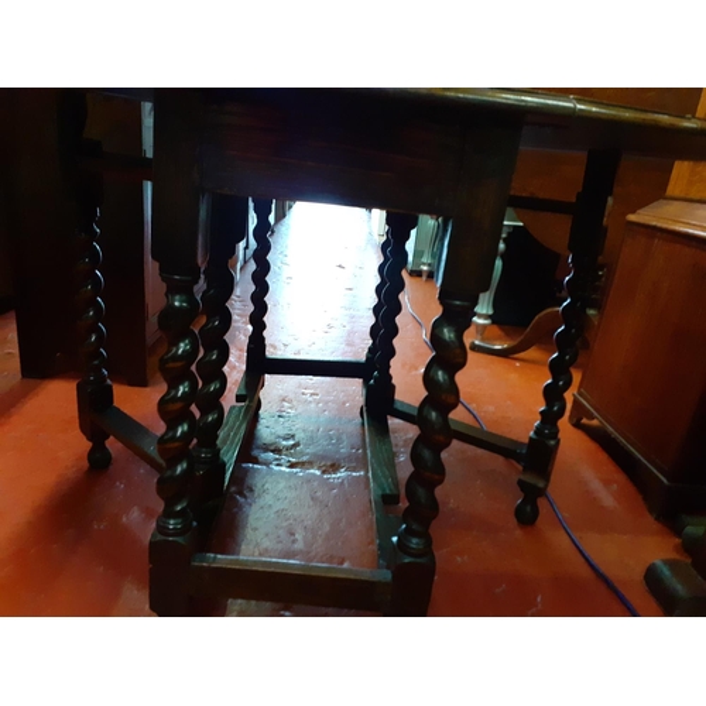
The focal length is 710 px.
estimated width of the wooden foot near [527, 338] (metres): 0.049
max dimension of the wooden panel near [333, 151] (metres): 0.317
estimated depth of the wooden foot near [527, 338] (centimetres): 212.7
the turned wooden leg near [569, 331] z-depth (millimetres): 1290
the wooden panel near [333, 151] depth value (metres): 0.880
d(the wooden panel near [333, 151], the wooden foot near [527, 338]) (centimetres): 137.6
